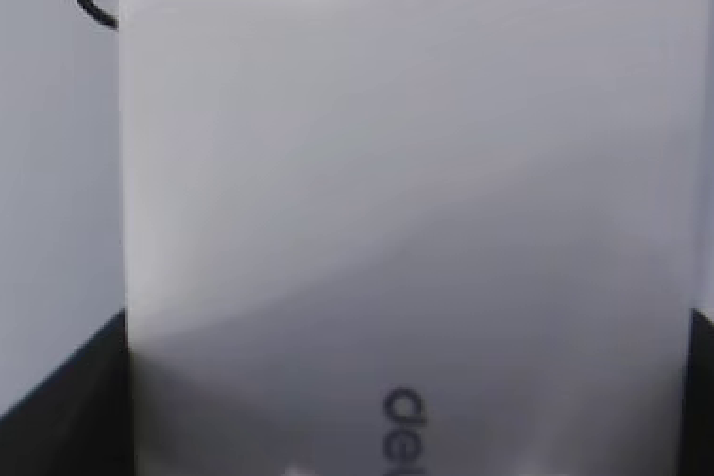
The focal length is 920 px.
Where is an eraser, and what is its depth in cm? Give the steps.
Location: (407, 165)
Opposite edges: (125, 250), (696, 250)
Apparent size = 696 - 125 = 571 px
Actual size: about 6.3 cm
Distance = focal length * actual size / apparent size = 920 * 6.3 / 571 = 10.2 cm
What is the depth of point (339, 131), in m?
0.10
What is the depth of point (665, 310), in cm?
10.2
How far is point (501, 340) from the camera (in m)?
0.10
